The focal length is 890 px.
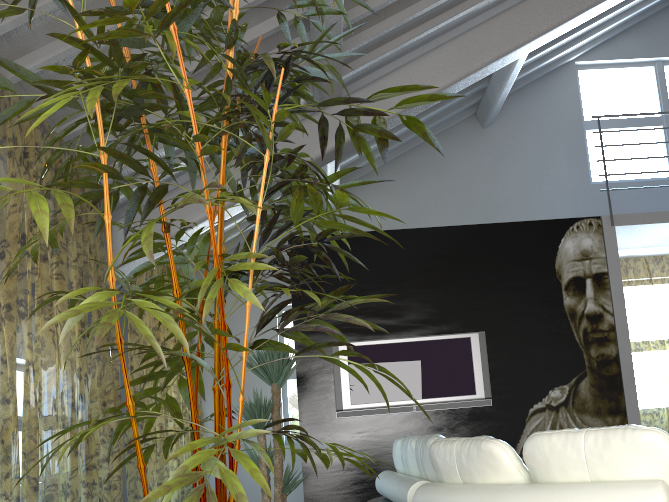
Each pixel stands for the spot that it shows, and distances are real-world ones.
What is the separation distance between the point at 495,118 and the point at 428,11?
3.27 m

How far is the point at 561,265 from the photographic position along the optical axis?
7.82 meters

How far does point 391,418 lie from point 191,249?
5.42 meters

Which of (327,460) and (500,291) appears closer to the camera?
(327,460)

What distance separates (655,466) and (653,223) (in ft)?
19.9

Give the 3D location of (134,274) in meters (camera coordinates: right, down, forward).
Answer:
(-0.54, 0.06, 2.46)

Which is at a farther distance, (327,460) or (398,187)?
(398,187)

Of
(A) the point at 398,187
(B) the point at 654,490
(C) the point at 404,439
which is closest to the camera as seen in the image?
(B) the point at 654,490

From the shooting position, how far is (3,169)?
25.1 feet

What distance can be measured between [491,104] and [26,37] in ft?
19.1

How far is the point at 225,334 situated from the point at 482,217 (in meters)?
8.16

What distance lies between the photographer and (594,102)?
10059 millimetres

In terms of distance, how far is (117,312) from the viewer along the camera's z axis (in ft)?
5.72

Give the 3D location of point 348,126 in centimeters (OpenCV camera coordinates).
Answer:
(3, -29, 204)

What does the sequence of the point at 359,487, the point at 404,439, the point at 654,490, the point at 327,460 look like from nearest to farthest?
the point at 654,490, the point at 327,460, the point at 404,439, the point at 359,487

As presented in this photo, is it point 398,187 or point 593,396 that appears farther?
point 398,187

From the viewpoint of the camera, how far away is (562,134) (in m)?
9.84

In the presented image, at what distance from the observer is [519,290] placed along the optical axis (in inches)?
306

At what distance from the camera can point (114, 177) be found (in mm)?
2021

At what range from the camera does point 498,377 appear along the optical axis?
7.61 metres

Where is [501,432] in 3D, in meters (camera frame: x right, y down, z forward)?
(1.43, 1.56, 7.51)

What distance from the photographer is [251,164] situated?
2.21 meters

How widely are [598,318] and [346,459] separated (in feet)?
19.2
